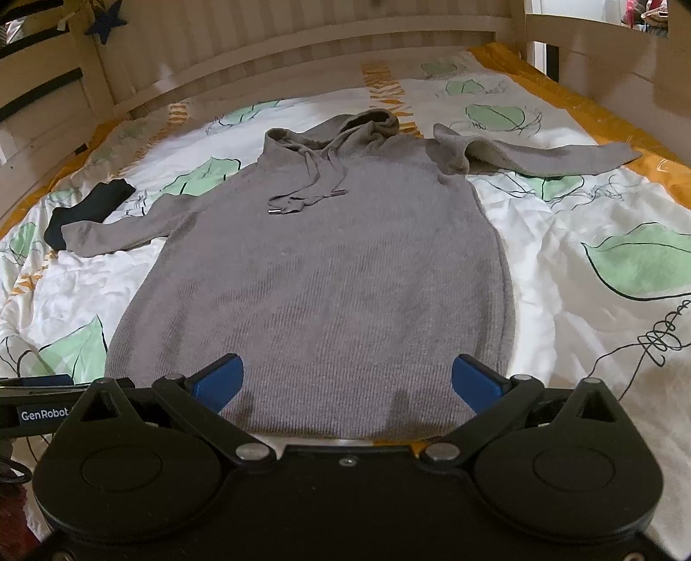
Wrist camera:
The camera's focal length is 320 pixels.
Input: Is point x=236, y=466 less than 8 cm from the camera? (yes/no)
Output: yes
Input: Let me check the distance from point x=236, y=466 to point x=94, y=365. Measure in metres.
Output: Straight line: 0.368 m.
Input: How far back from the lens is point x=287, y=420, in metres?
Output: I'd say 0.213 m.
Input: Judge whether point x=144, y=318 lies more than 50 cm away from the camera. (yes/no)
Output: no
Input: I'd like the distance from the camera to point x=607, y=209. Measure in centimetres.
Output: About 26.9 cm from the camera.
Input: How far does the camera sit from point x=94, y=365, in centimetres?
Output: About 28.3 cm.
